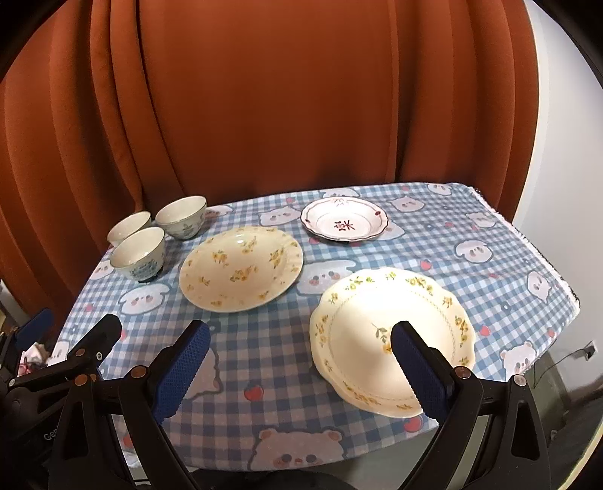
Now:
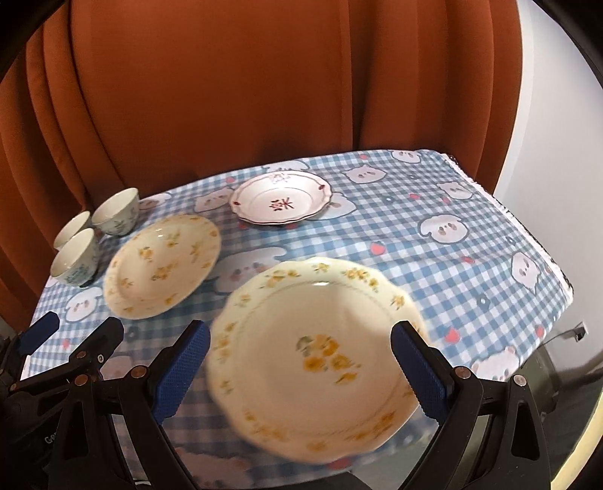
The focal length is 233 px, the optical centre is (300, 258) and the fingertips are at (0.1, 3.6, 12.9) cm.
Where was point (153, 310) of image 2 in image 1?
[245, 304]
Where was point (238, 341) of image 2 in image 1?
[330, 330]
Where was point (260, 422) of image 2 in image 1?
[357, 392]
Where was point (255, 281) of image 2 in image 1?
[341, 284]
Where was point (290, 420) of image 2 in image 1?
[377, 390]
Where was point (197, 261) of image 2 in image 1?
[280, 266]
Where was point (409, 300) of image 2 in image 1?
[456, 301]
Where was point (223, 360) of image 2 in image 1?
[322, 344]
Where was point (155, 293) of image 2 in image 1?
[238, 291]
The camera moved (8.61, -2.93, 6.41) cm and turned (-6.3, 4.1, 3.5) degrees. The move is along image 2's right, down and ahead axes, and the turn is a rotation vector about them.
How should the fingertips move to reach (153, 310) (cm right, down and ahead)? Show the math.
Match in image 1: (245, 304)
Lens distortion: too large to triangulate
Depth by eye: about 23.2 cm
Right of the camera: about -17.5 cm
Down from the camera: about 6.1 cm
From the fingertips = (right, down, depth) - fingertips = (-17.5, 6.1, 23.2) - (0.1, 3.6, 12.9) = (-17.6, 2.5, 10.3) cm
Between the fingers? no
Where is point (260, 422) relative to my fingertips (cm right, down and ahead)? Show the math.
Match in image 1: (357, 392)
Lens distortion: too large to triangulate
Depth by eye: about 16.1 cm
Right of the camera: about -3.4 cm
Down from the camera: about 14.1 cm
From the fingertips = (right, down, depth) - fingertips = (-3.4, 14.1, 16.1) - (0.1, 3.6, 12.9) = (-3.5, 10.5, 3.2) cm
Between the fingers? no
